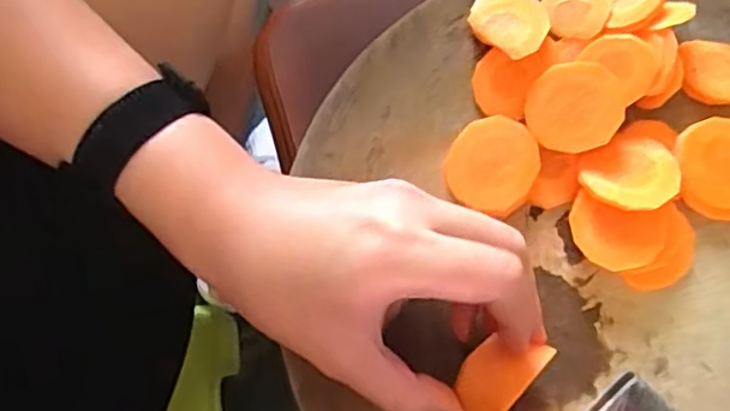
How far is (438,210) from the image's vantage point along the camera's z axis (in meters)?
0.267

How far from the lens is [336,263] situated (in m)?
0.258

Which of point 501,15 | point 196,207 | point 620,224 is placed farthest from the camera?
point 501,15

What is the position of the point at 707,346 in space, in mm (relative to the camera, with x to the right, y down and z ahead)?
(168, 69, 321)

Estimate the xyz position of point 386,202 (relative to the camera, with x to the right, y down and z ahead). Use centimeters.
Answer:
(0.8, -0.1, 26.4)

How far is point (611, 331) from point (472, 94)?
0.457 feet

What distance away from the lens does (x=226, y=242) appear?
11.12 inches

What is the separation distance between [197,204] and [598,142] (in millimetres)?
188

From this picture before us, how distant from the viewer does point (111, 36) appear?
12.67 inches

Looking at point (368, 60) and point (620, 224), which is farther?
point (368, 60)

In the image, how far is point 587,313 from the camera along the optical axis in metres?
0.327

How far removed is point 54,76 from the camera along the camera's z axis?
32.2 centimetres

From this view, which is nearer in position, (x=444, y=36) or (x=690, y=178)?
(x=690, y=178)

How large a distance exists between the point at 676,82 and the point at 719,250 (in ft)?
0.288

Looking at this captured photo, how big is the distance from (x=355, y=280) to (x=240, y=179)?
7.3 cm

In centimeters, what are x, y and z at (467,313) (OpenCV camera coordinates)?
(4.8, 5.0, 31.6)

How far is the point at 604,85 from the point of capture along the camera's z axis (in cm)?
32.9

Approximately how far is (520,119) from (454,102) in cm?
3.6

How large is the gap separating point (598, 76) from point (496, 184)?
7.3 centimetres

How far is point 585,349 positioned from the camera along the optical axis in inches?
12.71

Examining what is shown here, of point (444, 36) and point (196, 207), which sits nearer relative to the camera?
point (196, 207)

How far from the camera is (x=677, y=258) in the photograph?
1.063 feet

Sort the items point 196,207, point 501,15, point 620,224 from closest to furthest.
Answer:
point 196,207 < point 620,224 < point 501,15
